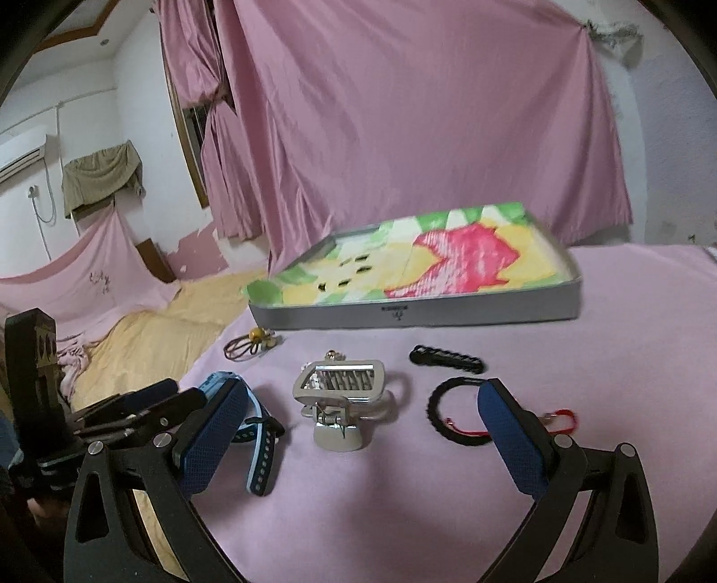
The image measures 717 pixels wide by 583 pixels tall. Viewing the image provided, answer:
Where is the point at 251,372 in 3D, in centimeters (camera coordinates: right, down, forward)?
(-10.8, 7.0, 25.2)

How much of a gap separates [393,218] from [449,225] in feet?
2.11

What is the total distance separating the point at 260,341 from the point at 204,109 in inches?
73.08

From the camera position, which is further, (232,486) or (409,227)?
(409,227)

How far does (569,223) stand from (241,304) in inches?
60.27

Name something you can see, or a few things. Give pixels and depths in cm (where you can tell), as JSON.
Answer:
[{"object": "pink cloth", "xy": [604, 315]}, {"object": "black hair clip", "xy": [447, 359], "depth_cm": 19.3}, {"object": "black braided bracelet", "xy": [447, 417]}, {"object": "shallow gray tray", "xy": [416, 310], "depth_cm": 22.7}]

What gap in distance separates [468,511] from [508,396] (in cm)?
7.3

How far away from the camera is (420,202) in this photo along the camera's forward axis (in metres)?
0.98

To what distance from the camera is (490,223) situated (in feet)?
1.22

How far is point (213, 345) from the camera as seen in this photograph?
31.7 centimetres

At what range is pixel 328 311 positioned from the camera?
0.26 metres

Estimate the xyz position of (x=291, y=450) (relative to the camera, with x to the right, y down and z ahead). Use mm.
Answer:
(-47, 100, 164)

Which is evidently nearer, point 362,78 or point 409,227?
point 409,227

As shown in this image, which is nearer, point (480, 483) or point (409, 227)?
point (480, 483)

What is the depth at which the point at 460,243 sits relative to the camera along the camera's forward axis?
14.67 inches

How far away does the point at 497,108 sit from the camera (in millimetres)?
722

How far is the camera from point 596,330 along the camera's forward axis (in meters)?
0.17

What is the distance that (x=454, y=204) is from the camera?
3.102 ft
